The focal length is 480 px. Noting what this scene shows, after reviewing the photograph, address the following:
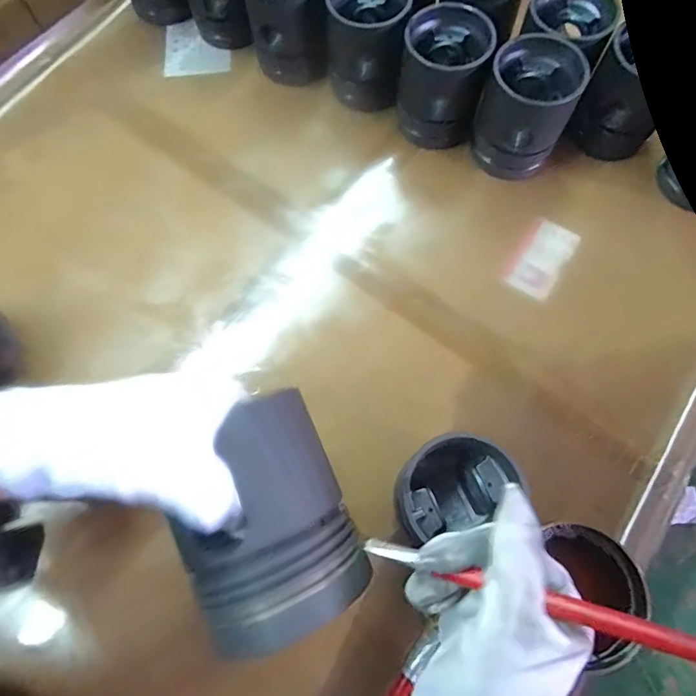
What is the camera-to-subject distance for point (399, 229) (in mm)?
537

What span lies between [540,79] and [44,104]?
61.4 cm

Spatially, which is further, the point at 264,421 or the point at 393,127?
the point at 393,127

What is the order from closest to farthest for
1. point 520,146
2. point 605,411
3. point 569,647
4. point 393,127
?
point 569,647 → point 605,411 → point 520,146 → point 393,127

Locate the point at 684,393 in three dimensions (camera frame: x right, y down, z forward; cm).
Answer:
(32.1, 4.4, 46.3)

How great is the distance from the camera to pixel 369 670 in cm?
41.6

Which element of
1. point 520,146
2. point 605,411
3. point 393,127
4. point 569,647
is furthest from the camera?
point 393,127

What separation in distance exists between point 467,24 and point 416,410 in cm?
41.2

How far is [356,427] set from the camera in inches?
18.39

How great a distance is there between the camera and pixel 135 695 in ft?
1.290

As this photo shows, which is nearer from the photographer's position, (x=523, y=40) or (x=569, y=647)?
(x=569, y=647)

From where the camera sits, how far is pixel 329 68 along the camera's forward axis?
612mm

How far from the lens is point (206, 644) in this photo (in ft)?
1.341

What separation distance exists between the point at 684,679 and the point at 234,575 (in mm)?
1555

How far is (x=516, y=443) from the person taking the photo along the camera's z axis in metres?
0.480

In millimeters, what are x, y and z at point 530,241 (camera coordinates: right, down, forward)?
(201, -118, 533)

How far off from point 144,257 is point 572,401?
1.567ft

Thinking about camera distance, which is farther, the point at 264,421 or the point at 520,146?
the point at 520,146

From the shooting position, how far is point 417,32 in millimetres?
521

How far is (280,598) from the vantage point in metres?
0.224

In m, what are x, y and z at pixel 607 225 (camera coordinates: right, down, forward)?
(0.294, -0.140, 0.549)

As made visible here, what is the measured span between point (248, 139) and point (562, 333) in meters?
0.433

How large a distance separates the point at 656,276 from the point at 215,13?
0.610 meters
